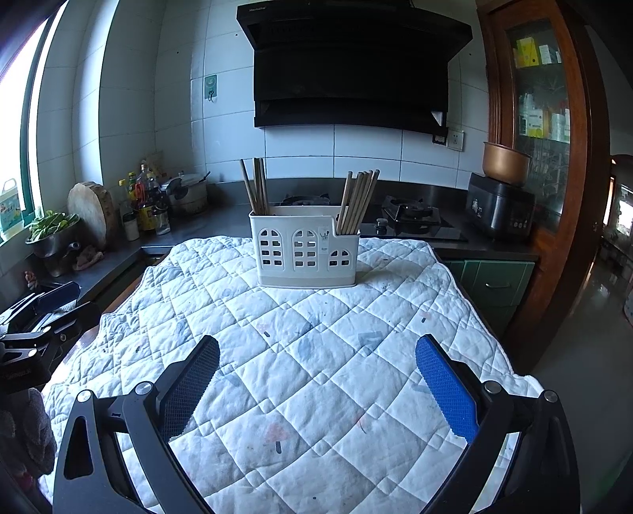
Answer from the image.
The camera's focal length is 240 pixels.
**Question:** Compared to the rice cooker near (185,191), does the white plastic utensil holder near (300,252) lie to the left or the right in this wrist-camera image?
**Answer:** right

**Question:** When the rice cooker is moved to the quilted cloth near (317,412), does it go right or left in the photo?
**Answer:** right

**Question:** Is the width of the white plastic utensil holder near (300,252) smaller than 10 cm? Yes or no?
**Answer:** no

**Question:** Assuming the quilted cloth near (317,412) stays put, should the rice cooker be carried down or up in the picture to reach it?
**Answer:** down

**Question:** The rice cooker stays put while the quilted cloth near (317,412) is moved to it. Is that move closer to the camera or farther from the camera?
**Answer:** farther

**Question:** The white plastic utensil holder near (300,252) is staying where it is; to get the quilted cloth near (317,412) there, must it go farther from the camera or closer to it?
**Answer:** farther

